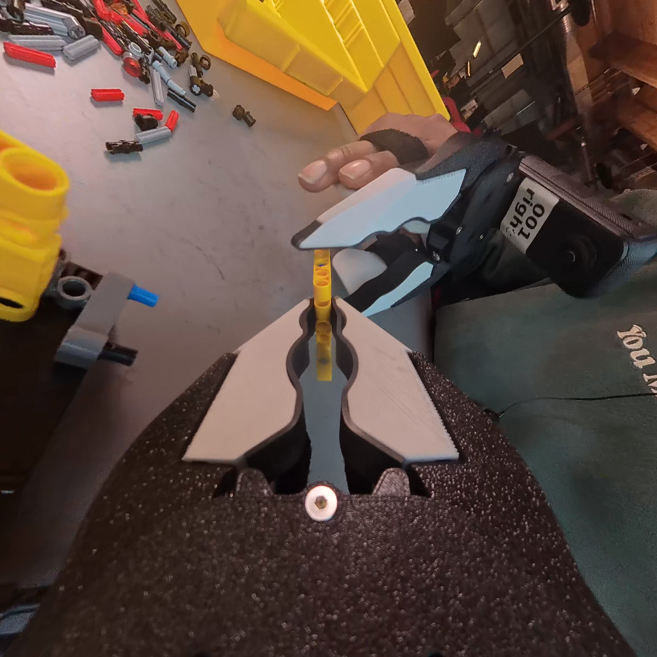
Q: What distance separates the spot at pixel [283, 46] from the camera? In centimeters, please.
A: ~21.8 centimeters
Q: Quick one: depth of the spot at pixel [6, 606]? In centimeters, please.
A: ~6.5 centimeters
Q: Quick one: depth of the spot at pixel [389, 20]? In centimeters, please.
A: ~29.9 centimeters
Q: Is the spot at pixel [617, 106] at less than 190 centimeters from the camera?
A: no
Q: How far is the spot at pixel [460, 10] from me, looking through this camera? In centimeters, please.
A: ~408.1 centimeters
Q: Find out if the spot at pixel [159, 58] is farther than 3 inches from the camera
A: yes
